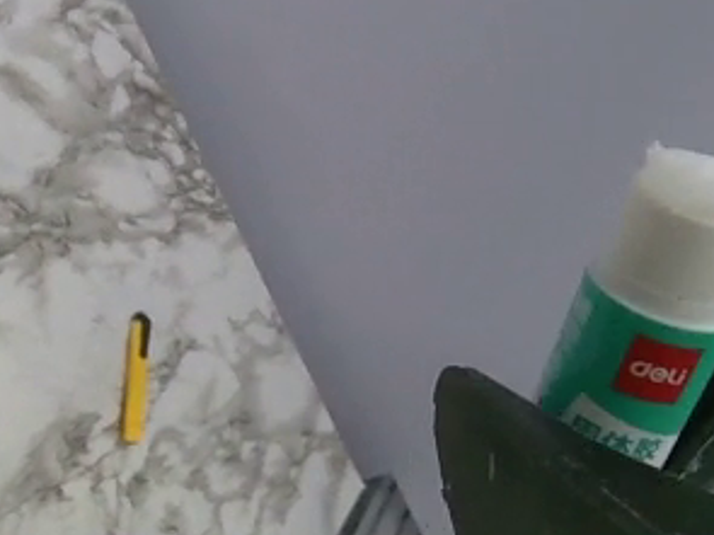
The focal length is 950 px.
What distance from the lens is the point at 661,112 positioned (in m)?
0.755

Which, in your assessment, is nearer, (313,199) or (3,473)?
(3,473)

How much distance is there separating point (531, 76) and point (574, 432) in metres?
0.683

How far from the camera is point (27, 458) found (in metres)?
0.497

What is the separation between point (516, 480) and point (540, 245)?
2.303 feet

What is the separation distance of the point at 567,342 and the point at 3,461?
0.417 metres

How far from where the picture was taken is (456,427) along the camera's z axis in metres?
0.141

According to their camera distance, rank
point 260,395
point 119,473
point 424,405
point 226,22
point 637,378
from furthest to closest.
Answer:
point 424,405, point 226,22, point 260,395, point 119,473, point 637,378

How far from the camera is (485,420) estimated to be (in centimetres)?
12.7

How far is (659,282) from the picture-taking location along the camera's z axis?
12.1 centimetres

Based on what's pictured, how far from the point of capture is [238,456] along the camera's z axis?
2.281 ft

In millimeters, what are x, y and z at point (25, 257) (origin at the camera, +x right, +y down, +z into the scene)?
(-201, -6, 556)

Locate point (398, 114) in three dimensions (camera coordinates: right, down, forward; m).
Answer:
(0.032, -0.126, 0.803)

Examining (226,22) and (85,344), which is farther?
(226,22)

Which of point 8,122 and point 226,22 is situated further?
point 226,22

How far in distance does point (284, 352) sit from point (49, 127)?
30.1 cm

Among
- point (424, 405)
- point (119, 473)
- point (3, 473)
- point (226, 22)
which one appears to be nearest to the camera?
point (3, 473)

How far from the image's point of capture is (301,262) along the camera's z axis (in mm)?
856

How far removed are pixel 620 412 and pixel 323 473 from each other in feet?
2.298

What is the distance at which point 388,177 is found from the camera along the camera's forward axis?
2.688 ft

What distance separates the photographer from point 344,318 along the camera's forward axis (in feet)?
2.826

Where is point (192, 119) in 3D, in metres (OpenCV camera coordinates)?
(-0.149, -0.133, 0.846)

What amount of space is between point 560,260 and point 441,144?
0.134 metres
